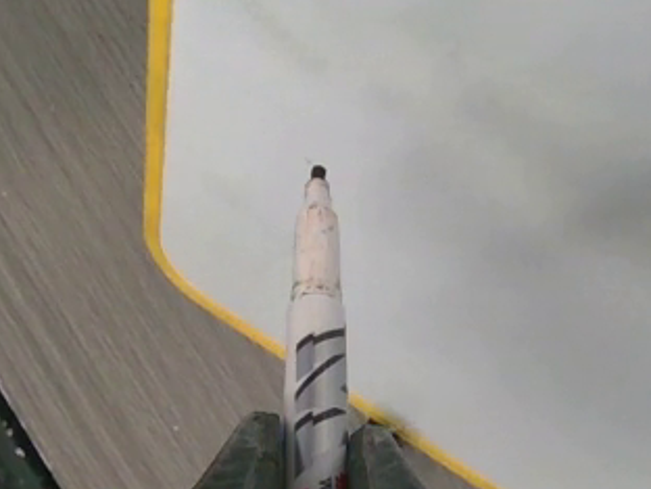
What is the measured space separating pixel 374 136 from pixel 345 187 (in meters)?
0.023

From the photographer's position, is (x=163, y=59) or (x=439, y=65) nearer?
(x=439, y=65)

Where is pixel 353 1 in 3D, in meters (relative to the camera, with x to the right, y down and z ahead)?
(0.006, -0.051, 0.198)

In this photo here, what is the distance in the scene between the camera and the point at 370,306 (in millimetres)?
272

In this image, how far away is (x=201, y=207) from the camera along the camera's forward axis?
28.4 cm

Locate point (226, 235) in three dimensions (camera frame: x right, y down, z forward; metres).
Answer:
(-0.031, -0.002, 0.286)

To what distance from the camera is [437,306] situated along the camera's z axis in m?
0.254

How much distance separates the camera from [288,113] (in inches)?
9.17

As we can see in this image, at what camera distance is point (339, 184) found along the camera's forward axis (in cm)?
24.1

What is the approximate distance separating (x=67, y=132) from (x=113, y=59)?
0.034 m

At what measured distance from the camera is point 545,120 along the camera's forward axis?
191 millimetres

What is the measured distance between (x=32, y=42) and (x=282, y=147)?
0.539 ft

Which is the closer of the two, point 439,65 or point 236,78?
point 439,65

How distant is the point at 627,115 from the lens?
0.588 feet

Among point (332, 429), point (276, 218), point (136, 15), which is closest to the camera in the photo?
point (332, 429)

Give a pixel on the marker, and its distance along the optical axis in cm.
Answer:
(314, 293), 14.9 cm

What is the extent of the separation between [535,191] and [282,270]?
0.101 meters

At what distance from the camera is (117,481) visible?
359 mm
